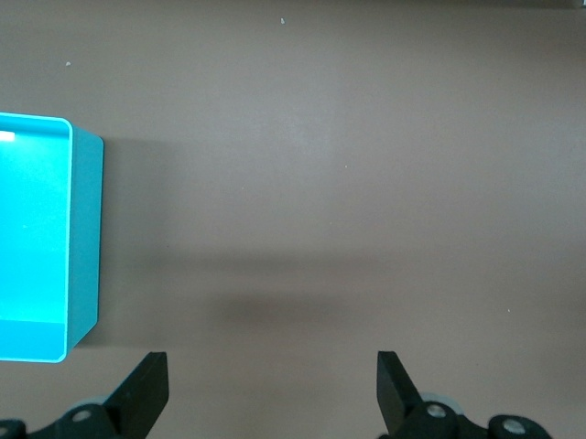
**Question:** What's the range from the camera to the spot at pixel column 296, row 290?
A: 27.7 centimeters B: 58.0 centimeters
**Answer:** B: 58.0 centimeters

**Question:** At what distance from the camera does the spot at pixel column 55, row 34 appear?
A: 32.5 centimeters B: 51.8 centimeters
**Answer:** B: 51.8 centimeters

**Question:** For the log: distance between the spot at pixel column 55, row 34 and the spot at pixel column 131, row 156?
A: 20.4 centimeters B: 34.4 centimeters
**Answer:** A: 20.4 centimeters

